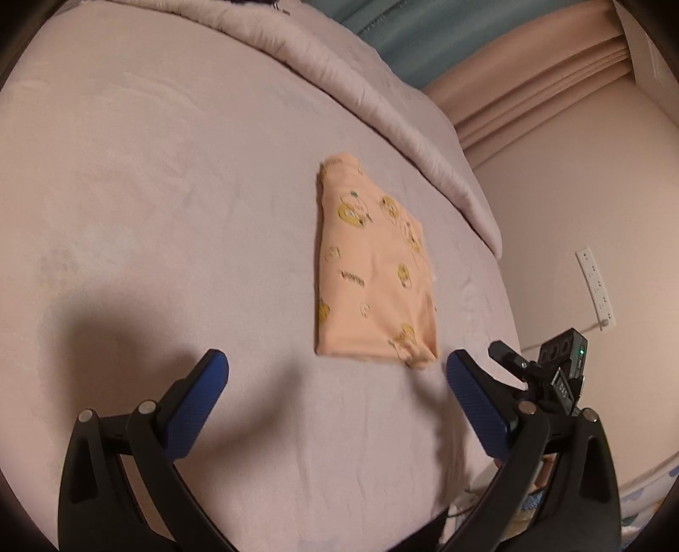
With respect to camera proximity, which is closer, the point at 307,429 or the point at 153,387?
the point at 153,387

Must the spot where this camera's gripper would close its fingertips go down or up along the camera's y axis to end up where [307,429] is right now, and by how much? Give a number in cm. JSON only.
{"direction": "down", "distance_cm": 6.5}

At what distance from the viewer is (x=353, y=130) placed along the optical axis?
41.2 centimetres

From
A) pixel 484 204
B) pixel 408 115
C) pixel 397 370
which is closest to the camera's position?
pixel 397 370

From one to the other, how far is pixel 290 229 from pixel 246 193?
5.0cm

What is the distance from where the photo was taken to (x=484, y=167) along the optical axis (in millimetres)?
1297

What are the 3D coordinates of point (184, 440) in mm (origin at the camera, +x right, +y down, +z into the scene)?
(-49, 51, 63)

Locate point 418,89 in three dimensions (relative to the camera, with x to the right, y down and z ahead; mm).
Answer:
(396, -947, 1008)

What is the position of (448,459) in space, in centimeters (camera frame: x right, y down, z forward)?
(13.9, 22.3, 25.6)

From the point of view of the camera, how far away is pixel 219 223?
0.172 metres

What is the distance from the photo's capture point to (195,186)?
0.545 feet

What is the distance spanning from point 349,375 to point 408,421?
9.3 centimetres

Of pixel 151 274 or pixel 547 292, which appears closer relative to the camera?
pixel 151 274

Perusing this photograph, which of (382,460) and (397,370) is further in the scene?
(397,370)

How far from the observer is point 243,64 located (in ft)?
0.888

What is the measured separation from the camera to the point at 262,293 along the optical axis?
0.177 meters

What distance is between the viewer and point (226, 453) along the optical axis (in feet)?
0.381

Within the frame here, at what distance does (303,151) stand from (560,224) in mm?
1310

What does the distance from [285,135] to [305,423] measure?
28.8cm

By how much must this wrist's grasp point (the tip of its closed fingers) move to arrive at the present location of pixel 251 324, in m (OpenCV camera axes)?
(-0.055, -0.007, 0.032)

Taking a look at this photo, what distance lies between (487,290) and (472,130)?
1071 mm

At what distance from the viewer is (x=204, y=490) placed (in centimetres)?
9.6

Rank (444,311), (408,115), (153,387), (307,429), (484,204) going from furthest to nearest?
(484,204)
(408,115)
(444,311)
(307,429)
(153,387)

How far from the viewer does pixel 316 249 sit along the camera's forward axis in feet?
0.770

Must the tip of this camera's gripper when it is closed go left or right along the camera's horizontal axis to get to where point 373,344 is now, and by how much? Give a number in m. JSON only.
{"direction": "right", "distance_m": 0.031}

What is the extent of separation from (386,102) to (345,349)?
19.37 inches

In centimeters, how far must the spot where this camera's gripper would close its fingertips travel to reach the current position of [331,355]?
7.2
